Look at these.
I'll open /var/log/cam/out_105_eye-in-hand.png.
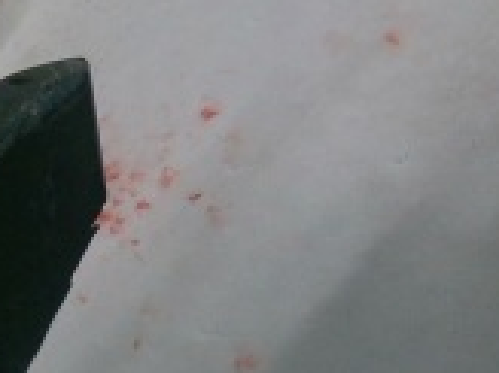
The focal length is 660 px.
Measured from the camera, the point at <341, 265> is 13 centimeters away.
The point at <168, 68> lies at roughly 17 centimeters from the camera.
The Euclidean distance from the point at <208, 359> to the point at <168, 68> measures 7 centimeters.
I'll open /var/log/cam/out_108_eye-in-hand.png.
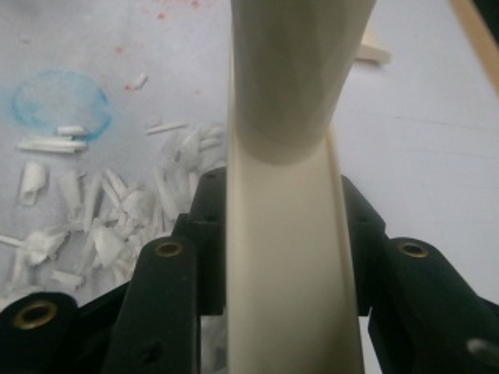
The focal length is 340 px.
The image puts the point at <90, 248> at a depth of 15 centimeters.
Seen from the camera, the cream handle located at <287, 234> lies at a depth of 8 centimeters.
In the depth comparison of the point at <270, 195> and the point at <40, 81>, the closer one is the point at <270, 195>.
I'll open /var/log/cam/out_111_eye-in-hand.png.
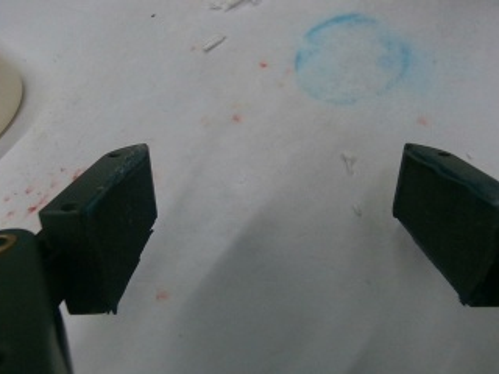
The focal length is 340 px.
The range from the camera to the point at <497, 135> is 11 centimeters.
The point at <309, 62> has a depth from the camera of 14 centimeters.
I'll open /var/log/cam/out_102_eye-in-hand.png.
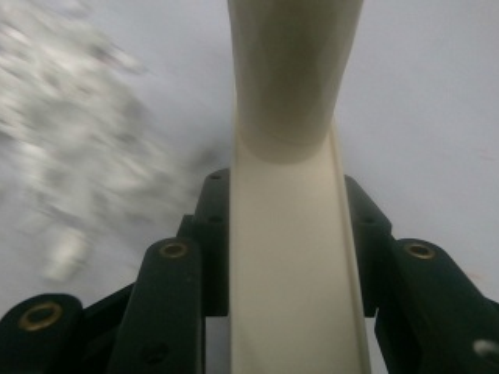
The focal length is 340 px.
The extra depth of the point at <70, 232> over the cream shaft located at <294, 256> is 7 centimeters.
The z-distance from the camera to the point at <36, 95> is 17 centimeters.
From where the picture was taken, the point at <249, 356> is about 6 centimeters away.
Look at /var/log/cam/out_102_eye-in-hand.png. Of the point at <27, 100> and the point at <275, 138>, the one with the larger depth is the point at <27, 100>.
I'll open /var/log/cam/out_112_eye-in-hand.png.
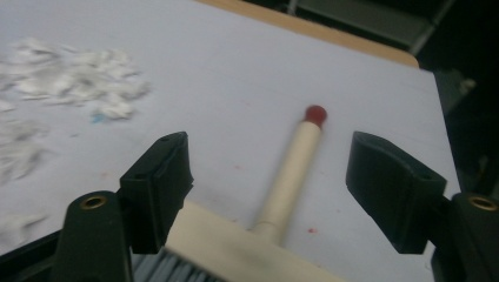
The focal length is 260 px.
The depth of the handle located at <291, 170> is 22 centimeters.
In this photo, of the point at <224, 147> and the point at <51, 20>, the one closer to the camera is the point at <224, 147>.
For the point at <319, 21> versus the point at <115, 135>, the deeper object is the point at <319, 21>.
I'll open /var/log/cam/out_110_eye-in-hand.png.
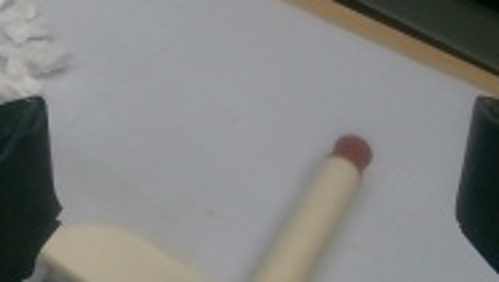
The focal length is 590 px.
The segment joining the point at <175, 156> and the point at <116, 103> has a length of 5 centimeters.
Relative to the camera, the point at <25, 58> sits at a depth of 32 centimeters.
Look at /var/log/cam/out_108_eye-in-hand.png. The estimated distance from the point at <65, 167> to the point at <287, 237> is 13 centimeters.
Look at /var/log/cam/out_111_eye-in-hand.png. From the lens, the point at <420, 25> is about 14 centimeters away.
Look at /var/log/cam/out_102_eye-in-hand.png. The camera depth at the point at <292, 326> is 7 centimeters.
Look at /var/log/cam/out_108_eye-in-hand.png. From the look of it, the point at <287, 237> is 8 centimeters from the camera.
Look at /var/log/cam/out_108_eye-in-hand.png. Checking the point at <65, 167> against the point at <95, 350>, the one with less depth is the point at <95, 350>.
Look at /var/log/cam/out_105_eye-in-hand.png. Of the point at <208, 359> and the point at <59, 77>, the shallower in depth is the point at <59, 77>.
